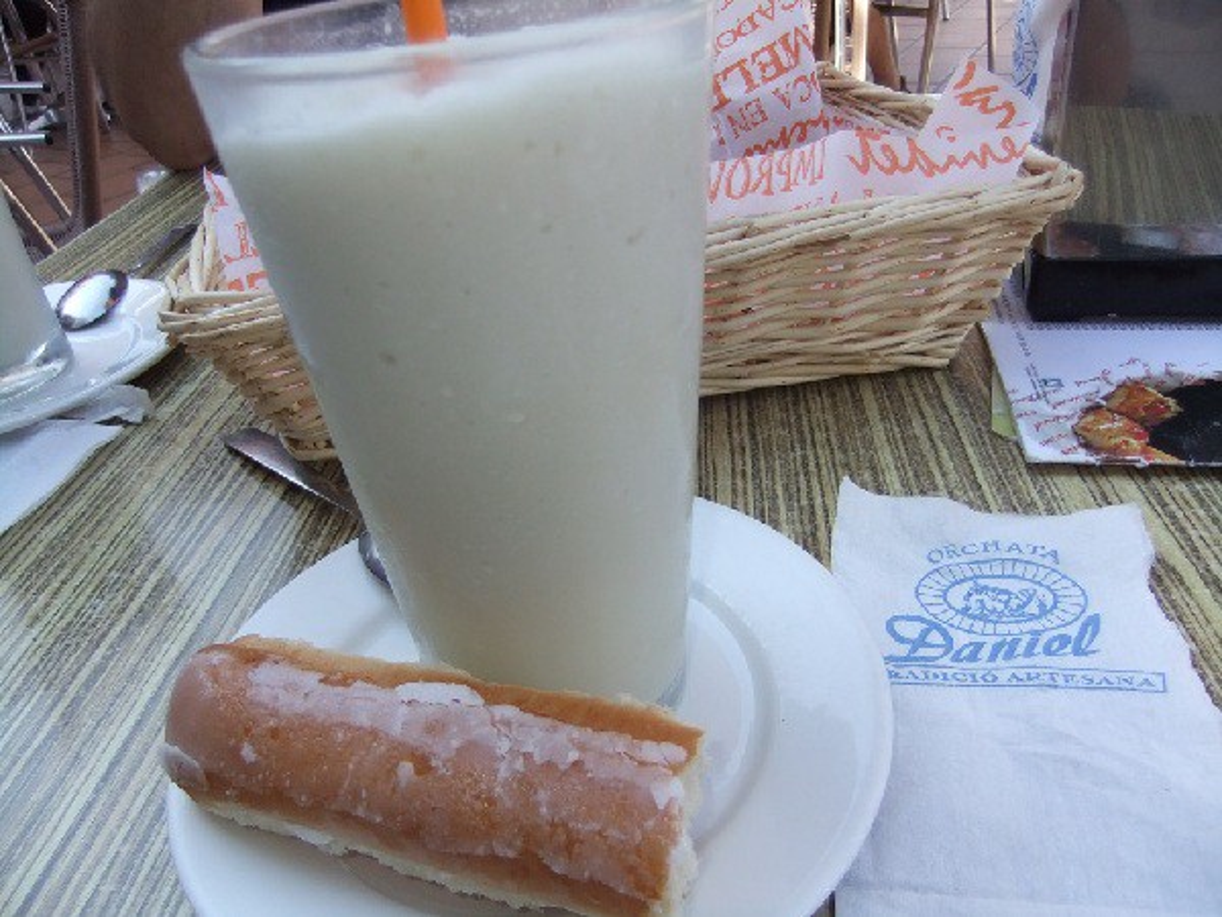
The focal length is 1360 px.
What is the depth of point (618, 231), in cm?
28.0
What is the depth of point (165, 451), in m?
0.458
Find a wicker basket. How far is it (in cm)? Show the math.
Pixel: (748, 286)
Endpoints: (194, 351), (1074, 196)
Size in the image = sqrt((1074 - 194)^2 + (351 - 196)^2) = 894 px
Real size: about 28.0 cm
Depth = focal length * real size / size in the image = 1360 * 28.0 / 894 = 42.6 cm
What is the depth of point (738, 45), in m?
0.508
